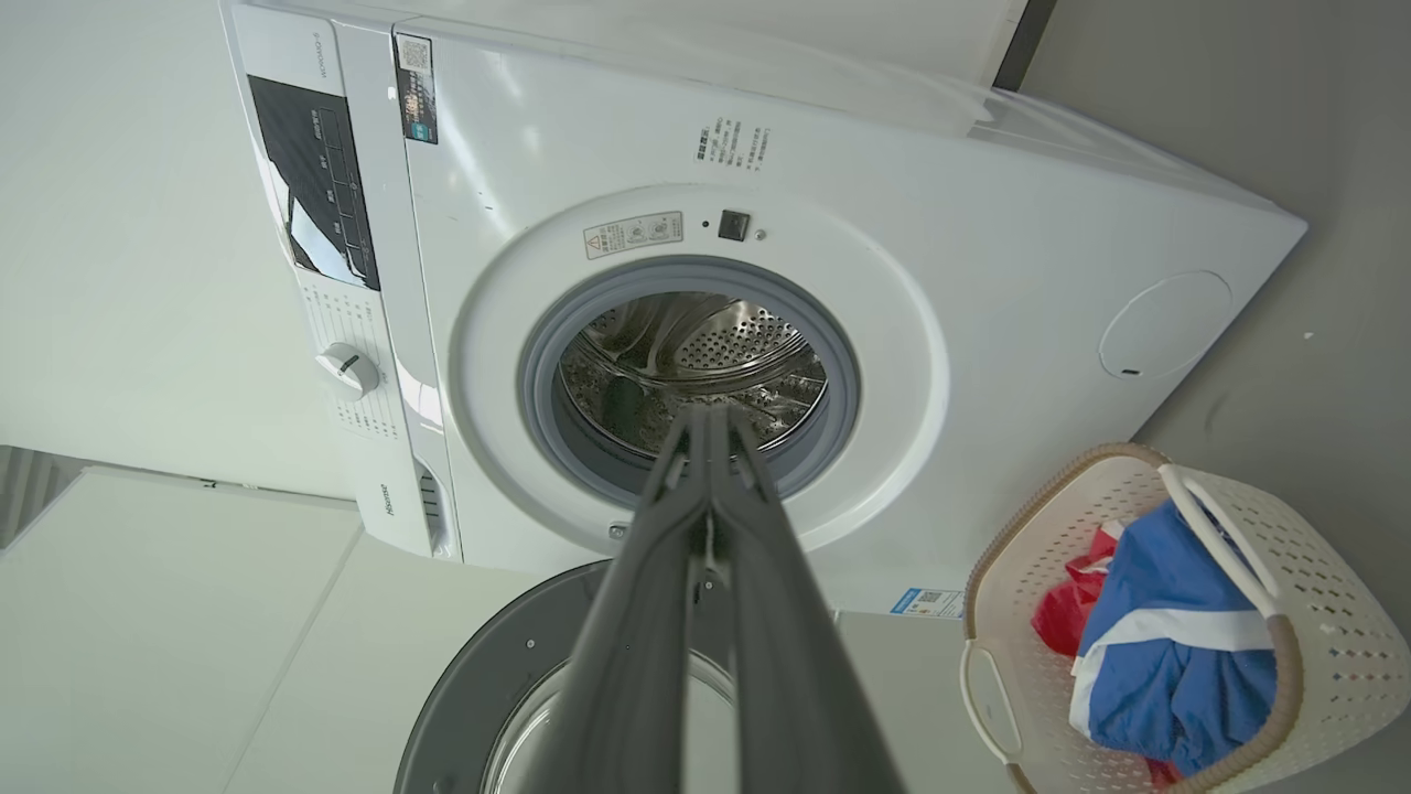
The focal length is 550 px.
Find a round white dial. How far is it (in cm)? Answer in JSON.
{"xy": [345, 362], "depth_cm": 49.8}
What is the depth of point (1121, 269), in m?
0.428
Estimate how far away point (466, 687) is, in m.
0.553
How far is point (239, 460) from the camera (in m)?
1.313
